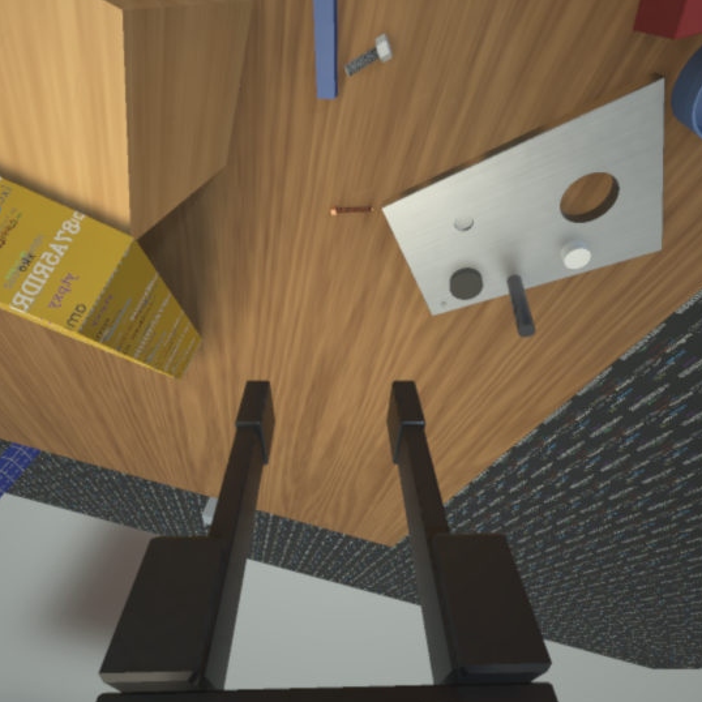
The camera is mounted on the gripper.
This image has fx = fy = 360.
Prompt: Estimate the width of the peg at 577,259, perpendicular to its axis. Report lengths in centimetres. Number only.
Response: 1.5

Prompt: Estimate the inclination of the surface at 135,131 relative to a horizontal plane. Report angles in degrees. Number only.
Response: 90

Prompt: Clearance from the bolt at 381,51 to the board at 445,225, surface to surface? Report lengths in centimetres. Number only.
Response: 6.9

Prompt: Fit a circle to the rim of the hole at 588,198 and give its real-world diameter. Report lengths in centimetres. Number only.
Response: 3.1

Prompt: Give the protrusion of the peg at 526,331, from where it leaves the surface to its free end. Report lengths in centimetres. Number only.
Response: 5.6

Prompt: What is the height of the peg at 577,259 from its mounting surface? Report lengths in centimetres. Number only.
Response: 1.1

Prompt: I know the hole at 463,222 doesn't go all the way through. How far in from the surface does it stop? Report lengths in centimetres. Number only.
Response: 0.4

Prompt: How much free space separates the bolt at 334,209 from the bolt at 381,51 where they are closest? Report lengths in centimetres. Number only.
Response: 7.4

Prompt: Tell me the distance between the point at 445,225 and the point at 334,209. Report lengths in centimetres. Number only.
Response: 7.8

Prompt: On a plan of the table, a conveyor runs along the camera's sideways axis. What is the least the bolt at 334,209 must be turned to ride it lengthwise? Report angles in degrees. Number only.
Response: 6

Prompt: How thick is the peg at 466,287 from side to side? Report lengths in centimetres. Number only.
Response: 2.4

